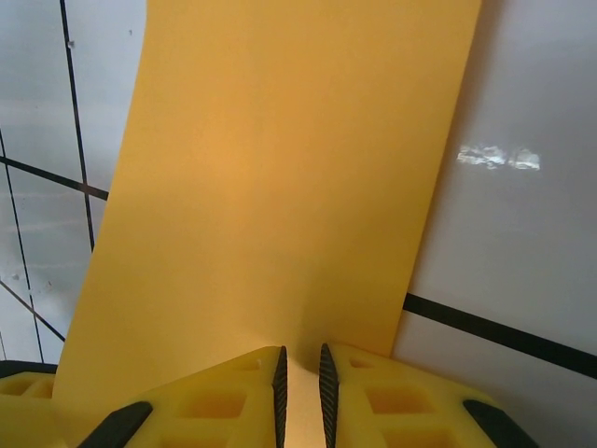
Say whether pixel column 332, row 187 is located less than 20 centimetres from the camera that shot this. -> Yes.
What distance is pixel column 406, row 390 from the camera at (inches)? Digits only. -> 2.7
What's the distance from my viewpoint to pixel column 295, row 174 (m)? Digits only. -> 0.087
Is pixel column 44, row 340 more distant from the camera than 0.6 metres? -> No.
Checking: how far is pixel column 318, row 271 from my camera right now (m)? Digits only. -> 0.089
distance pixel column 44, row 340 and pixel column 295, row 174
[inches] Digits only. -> 9.7
